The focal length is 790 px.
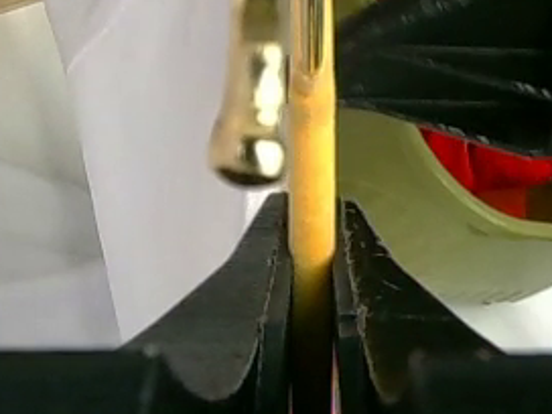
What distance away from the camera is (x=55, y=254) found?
474 millimetres

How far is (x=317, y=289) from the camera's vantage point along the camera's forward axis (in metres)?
0.111

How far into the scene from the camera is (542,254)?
0.489 m

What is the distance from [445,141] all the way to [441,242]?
0.097 meters

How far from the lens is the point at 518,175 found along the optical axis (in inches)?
21.38

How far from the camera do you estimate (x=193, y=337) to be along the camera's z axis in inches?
3.35

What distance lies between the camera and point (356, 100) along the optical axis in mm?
220

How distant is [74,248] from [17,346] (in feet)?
0.219

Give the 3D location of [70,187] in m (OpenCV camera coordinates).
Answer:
(-0.126, -0.013, 0.498)

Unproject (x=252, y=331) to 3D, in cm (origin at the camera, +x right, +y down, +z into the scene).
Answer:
(-0.2, 1.3, 8.8)

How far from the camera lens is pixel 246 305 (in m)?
0.096

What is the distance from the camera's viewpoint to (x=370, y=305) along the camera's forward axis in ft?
0.308

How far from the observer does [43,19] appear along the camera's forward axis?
546 mm

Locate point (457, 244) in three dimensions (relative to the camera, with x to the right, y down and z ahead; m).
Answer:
(0.107, 0.022, 0.464)

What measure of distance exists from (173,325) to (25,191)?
1.366 feet
